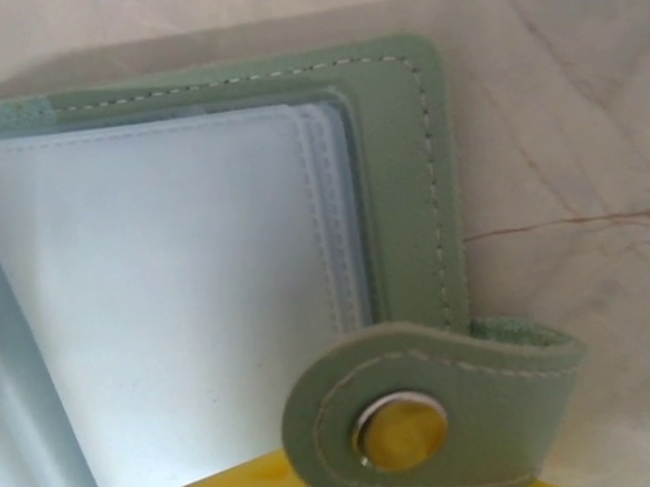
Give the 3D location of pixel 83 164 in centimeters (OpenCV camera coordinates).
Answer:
(-3.8, -1.3, 8.8)

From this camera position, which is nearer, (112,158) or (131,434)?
(112,158)

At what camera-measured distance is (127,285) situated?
0.094 metres

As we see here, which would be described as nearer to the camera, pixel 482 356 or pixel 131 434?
pixel 482 356

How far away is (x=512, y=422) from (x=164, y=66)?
0.070 meters

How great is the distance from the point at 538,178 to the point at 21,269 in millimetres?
90

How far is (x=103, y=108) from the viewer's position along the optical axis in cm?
8.5

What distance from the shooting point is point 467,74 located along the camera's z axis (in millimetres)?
68

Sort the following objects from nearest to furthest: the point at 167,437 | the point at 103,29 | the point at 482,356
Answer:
1. the point at 482,356
2. the point at 103,29
3. the point at 167,437

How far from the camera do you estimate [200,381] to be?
9.7 centimetres

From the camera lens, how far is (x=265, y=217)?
0.082m

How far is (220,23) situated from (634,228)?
63 millimetres

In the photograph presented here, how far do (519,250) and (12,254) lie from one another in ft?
0.288

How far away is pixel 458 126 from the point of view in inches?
2.78

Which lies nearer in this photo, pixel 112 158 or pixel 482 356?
pixel 482 356

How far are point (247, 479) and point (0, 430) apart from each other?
72mm

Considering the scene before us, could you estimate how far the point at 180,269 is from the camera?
8.9 cm

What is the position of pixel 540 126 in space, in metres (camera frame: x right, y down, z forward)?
(0.027, -0.015, 0.067)

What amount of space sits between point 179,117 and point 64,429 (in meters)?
0.074

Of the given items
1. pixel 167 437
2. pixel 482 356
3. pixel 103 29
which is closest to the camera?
pixel 482 356

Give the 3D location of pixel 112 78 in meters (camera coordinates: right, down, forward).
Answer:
(-0.033, -0.026, 0.086)

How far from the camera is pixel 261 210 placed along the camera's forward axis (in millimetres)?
82

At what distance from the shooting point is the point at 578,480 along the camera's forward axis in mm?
84
